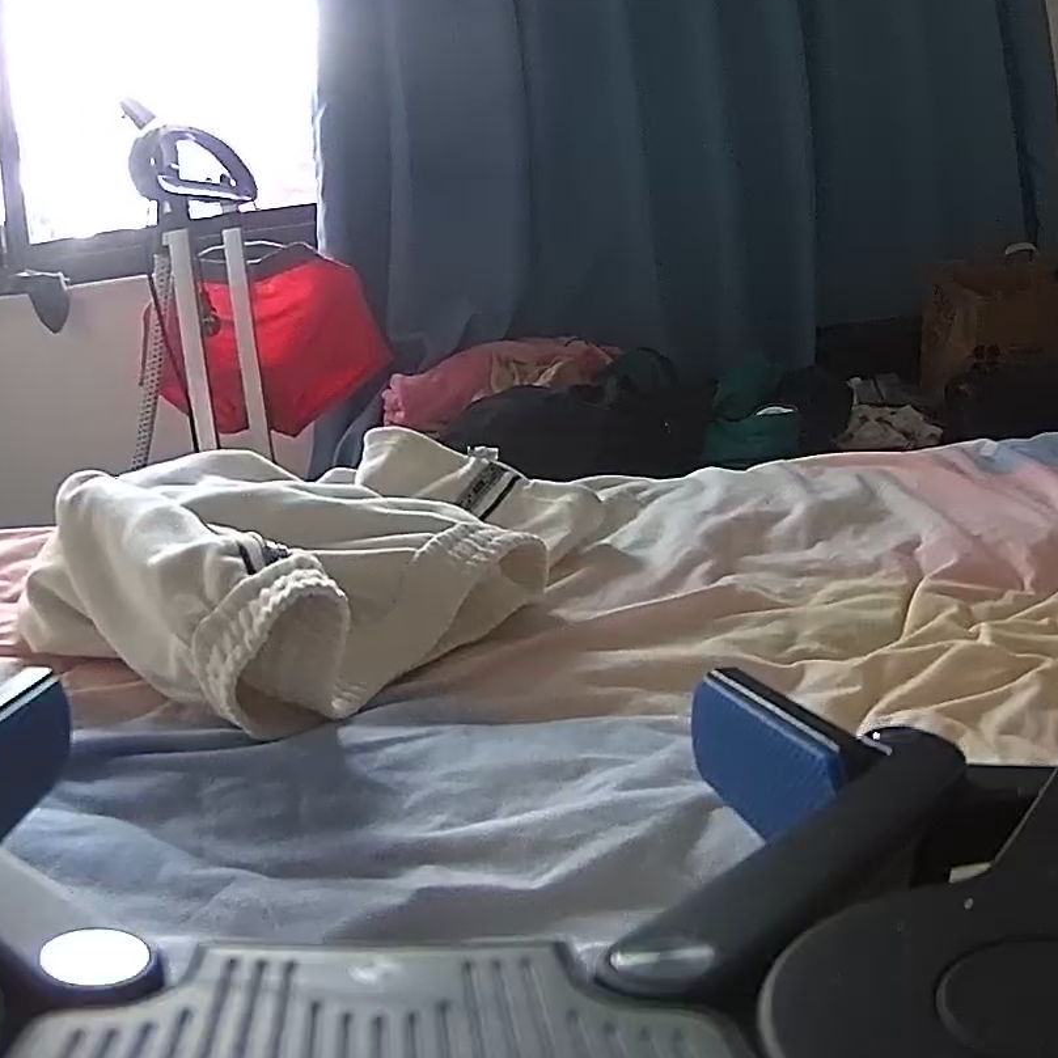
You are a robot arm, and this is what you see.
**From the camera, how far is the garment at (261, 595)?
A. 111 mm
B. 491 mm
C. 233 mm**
B

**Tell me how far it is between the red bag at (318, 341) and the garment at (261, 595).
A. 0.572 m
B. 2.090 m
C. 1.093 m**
C

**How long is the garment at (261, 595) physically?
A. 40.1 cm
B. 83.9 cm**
A

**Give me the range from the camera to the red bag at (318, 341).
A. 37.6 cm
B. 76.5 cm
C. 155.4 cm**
C

